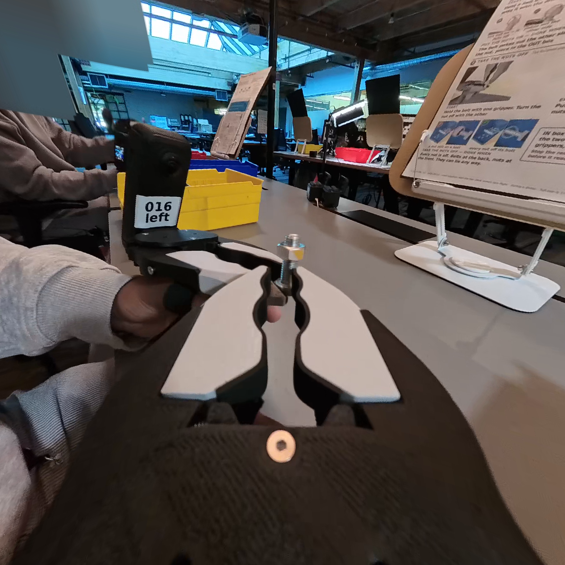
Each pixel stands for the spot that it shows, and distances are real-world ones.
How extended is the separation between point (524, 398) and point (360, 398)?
27.0 centimetres

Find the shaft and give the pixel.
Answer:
[286, 273]

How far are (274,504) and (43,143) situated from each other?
1187mm

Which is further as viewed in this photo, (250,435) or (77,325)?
(77,325)

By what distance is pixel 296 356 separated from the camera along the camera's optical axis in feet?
0.25

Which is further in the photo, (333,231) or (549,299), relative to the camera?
(333,231)

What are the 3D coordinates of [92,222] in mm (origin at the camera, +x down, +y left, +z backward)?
(-235, 736, -920)

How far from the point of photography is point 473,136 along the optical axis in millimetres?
346

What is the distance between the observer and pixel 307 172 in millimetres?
3291

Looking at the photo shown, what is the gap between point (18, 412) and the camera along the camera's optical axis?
0.27 m

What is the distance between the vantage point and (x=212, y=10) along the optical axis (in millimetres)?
4700

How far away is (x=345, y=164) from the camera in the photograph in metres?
2.07

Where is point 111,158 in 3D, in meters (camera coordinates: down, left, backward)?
(-0.512, 0.709, -0.980)

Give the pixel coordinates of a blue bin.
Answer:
(226, 166)

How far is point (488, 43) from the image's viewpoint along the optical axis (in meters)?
0.35

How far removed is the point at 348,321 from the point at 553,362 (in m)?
0.33

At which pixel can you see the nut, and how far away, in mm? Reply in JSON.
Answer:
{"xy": [290, 249], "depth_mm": 135}

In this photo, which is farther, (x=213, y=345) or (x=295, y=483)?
(x=213, y=345)

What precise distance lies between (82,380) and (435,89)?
71.1 cm

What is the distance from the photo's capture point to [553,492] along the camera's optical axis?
162mm
